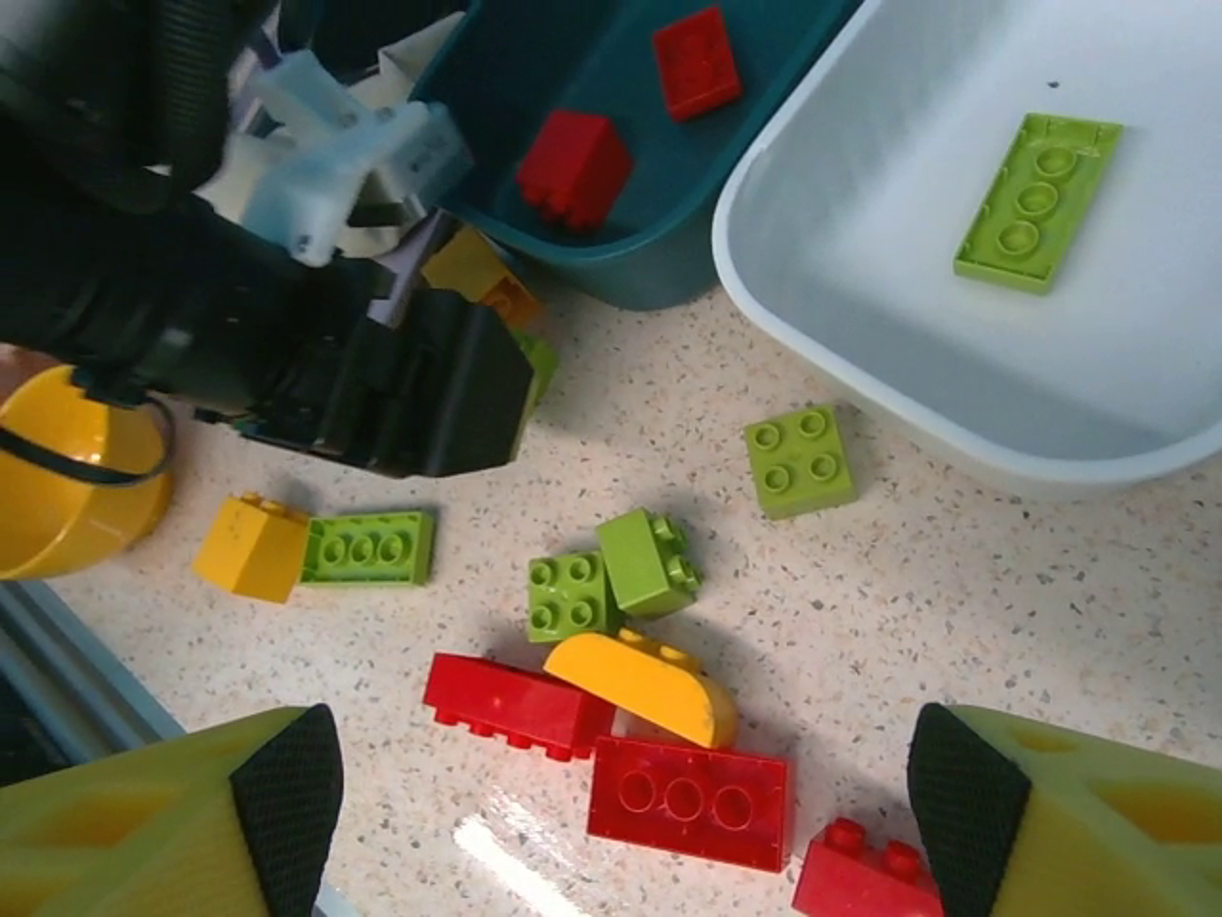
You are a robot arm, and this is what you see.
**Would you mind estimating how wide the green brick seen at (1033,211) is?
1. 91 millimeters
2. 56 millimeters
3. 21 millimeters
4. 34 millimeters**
4. 34 millimeters

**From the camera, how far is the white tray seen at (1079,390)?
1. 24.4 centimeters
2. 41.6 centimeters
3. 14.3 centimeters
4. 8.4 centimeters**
1. 24.4 centimeters

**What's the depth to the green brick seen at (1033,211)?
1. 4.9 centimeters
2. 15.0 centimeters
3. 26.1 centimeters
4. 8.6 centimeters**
3. 26.1 centimeters

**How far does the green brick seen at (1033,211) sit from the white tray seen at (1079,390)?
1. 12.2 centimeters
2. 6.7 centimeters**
2. 6.7 centimeters

